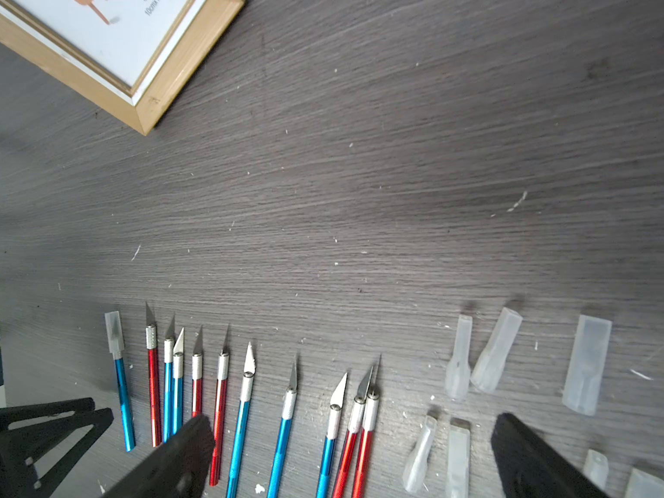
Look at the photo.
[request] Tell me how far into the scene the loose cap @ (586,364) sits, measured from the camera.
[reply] Around 5.2 inches.
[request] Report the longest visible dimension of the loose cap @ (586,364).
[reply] Approximately 1.6 inches.
